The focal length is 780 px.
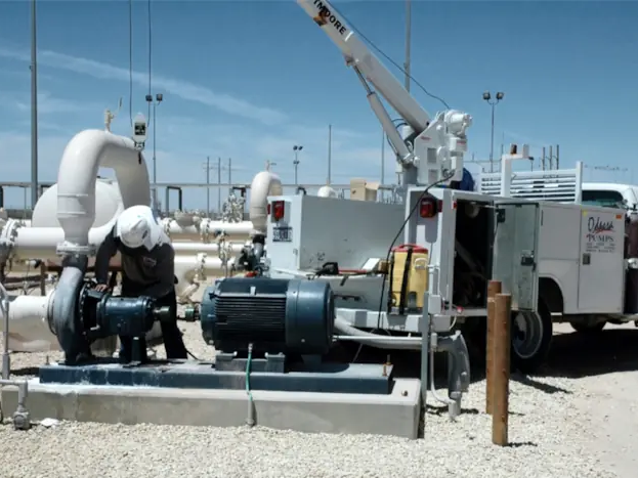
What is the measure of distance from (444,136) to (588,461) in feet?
16.5

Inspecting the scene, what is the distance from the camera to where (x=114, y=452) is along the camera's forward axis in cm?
552

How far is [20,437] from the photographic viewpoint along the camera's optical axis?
593cm

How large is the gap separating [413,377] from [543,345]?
1537 mm

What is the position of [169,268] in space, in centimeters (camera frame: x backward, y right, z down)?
(-744, -142, 28)

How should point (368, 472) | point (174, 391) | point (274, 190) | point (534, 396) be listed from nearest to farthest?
point (368, 472)
point (174, 391)
point (534, 396)
point (274, 190)

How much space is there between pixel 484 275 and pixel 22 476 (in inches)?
197

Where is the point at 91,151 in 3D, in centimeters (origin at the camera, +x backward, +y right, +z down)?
(-764, -221, -85)

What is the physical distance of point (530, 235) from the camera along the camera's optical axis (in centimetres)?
811

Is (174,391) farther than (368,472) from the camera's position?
Yes

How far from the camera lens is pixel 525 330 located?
880 cm

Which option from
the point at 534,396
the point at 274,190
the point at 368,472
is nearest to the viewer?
the point at 368,472

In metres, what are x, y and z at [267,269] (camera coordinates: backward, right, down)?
(-8.23, -0.54, 0.32)

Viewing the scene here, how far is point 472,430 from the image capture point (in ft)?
20.5

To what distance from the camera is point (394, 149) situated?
9.98m

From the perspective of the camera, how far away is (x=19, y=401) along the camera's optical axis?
6.13 m

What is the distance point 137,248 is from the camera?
7.20 metres

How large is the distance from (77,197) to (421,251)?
3.19 m

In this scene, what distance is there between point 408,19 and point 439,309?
11.0m

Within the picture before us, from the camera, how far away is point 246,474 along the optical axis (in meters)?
5.12

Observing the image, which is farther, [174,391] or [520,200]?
[520,200]

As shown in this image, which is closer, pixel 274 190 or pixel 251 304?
pixel 251 304

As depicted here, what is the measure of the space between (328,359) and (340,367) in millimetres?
2202
